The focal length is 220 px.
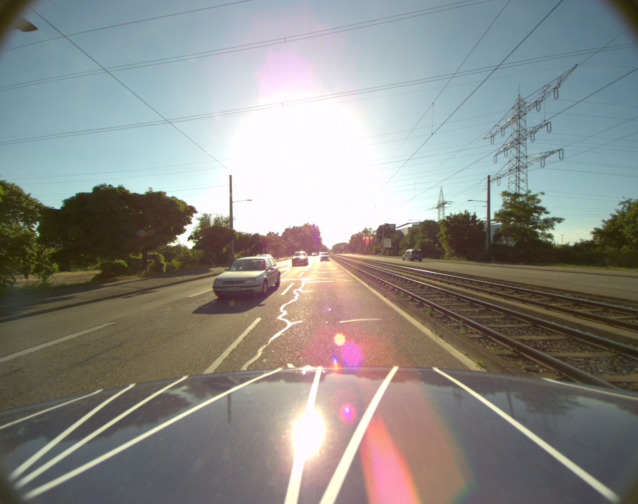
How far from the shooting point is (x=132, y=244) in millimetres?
13714

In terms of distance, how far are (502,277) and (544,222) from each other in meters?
20.3

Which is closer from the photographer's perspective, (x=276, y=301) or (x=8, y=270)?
(x=276, y=301)

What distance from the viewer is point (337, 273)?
54.3 ft

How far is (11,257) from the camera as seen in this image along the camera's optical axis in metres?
21.5

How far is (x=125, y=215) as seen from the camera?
12.7 m

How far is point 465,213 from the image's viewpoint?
35.3 meters

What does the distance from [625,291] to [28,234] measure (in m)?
39.7

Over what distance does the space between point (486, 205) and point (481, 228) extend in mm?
5522

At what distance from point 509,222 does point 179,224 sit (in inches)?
1367

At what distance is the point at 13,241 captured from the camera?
62.0 feet

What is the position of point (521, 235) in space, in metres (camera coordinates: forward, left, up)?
(26.11, -23.49, 2.20)

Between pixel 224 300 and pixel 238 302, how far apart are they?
2.11 feet

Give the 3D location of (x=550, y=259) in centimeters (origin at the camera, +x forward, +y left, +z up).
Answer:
(2239, -2305, -48)

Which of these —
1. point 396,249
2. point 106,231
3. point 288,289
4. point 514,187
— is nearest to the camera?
point 288,289

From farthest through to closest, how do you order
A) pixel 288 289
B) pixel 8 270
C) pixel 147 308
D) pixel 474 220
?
pixel 474 220
pixel 8 270
pixel 288 289
pixel 147 308

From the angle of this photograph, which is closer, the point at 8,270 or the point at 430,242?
the point at 8,270

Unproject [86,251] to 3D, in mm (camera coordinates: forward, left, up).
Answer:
(12373, 12918, 142)

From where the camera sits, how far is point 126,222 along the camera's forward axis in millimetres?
12732

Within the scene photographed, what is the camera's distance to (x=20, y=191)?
2188 centimetres

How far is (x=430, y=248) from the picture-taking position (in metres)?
47.0

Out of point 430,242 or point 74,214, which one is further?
point 430,242

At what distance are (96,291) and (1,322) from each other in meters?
4.26
